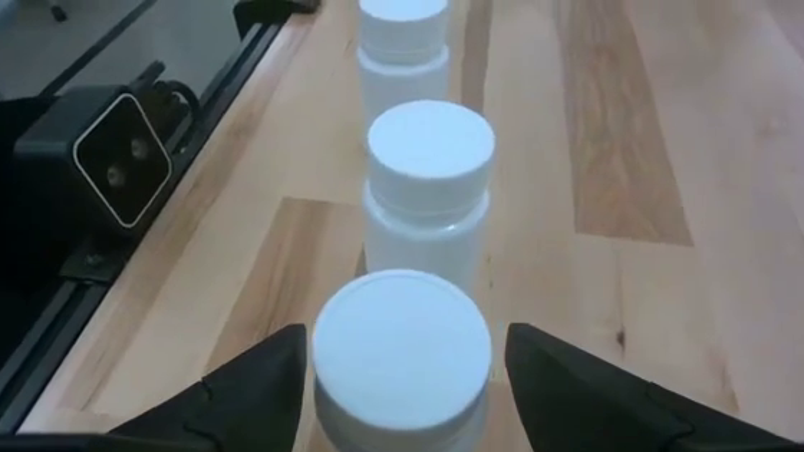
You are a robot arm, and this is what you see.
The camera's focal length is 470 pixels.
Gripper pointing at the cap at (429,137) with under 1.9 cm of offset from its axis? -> no
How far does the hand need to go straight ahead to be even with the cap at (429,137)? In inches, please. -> That'd be 1.5 in.
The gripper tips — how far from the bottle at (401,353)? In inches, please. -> Distance is 0.8 in.
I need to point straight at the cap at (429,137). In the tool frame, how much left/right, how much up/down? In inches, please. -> Move the gripper 0.3 in to the right and 1.7 in up.
